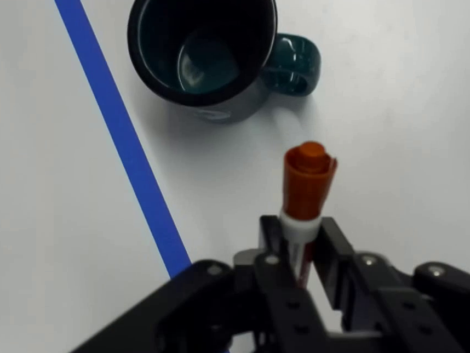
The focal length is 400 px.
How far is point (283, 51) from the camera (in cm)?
27.1
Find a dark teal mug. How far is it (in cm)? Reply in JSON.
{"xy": [213, 59], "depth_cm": 34.2}
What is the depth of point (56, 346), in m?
0.388
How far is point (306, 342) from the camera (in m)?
0.084
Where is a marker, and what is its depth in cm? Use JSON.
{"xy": [309, 163], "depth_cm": 13.6}
